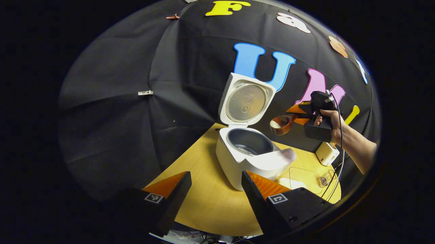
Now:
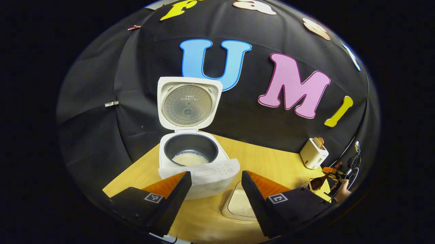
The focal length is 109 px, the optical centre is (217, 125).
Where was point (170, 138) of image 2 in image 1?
[229, 131]
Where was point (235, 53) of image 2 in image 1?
[283, 64]
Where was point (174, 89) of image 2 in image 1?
[242, 87]
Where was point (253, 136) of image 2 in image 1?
[283, 135]
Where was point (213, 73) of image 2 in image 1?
[261, 77]
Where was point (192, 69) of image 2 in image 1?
[244, 71]
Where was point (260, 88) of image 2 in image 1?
[297, 95]
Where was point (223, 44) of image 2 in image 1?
[274, 54]
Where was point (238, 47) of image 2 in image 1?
[286, 59]
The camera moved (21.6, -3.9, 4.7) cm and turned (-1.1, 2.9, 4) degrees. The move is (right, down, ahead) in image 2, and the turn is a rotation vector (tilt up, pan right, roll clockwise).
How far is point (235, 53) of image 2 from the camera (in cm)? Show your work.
Same point in image 1: (283, 64)
Lens distortion: too large to triangulate
Depth by eye ≈ 36.7 cm
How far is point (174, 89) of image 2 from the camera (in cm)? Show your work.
Same point in image 1: (242, 87)
Lens distortion: too large to triangulate
Depth by eye ≈ 34.1 cm
